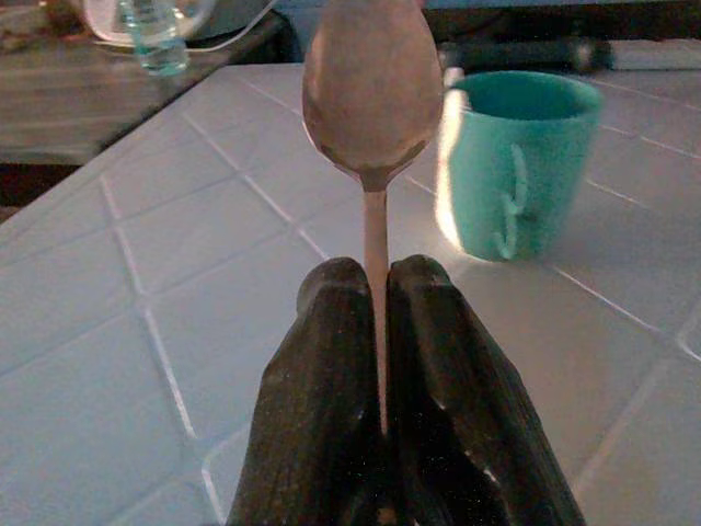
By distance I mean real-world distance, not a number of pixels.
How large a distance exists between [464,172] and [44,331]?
236mm

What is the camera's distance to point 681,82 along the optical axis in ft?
1.623

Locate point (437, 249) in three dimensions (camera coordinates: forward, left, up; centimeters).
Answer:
(27.3, -5.4, 0.4)

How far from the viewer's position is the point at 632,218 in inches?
11.41

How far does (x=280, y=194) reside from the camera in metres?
0.340

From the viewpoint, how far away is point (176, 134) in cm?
46.1

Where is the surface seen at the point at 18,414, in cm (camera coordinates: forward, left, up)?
(19.3, 14.5, -7.0)

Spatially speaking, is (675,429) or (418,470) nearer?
(418,470)

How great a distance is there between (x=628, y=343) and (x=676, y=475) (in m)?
0.063

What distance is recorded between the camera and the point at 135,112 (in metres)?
0.531

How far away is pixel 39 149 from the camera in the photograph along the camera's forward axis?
0.465 metres

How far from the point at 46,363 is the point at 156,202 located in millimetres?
158

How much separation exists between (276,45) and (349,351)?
893mm

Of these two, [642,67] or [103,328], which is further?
[642,67]

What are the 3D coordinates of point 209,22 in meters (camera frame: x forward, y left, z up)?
(0.720, 0.228, 0.378)

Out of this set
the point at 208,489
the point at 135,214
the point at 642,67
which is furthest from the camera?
the point at 642,67

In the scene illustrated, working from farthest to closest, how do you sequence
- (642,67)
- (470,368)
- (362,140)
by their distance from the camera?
(642,67)
(362,140)
(470,368)

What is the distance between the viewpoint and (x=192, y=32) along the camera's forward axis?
69.6cm

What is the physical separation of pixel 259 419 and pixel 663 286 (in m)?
0.254

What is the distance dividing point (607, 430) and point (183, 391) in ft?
0.586

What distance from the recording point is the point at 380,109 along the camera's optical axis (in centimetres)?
11.9

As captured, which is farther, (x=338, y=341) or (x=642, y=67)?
(x=642, y=67)

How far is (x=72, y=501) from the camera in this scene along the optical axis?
16.2 cm
